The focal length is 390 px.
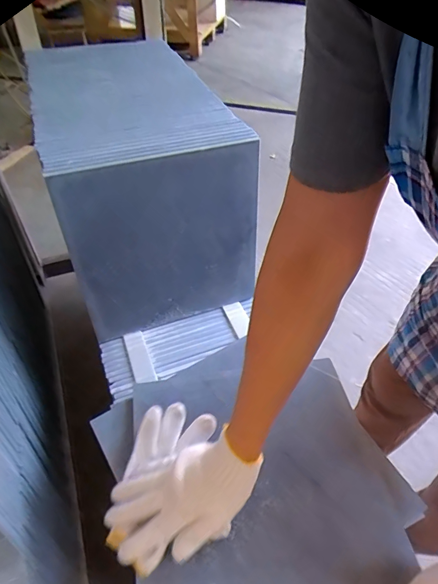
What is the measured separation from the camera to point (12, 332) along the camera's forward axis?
73.5 centimetres

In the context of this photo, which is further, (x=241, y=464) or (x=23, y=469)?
(x=23, y=469)

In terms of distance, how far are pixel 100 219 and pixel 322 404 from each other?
1.350ft

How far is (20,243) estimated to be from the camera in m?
1.295

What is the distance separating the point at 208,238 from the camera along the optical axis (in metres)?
0.652

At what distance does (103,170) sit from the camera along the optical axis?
53.4cm

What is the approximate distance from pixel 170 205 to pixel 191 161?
7.2 centimetres

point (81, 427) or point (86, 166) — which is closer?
point (86, 166)

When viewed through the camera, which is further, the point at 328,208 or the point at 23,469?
the point at 23,469

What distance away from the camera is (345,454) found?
509 mm

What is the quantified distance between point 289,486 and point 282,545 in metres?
0.065

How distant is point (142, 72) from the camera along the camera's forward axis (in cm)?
84.6

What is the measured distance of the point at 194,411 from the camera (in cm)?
54.7

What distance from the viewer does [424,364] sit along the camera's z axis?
1.861ft

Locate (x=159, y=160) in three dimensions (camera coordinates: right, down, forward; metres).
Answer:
(-0.086, -0.191, 0.557)

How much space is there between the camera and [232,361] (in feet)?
1.941

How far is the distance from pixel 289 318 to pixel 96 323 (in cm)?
41.2

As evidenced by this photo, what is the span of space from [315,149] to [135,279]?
41.2 centimetres

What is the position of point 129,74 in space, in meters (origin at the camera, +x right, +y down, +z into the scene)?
(-0.192, -0.467, 0.827)

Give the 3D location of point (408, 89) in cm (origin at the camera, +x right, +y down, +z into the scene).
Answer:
(10.5, -11.3, 21.4)

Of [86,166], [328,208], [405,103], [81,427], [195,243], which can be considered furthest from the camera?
[81,427]

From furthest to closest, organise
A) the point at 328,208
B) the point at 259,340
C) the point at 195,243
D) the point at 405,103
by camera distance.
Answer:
the point at 195,243 → the point at 259,340 → the point at 328,208 → the point at 405,103

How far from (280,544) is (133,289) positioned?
1.359ft
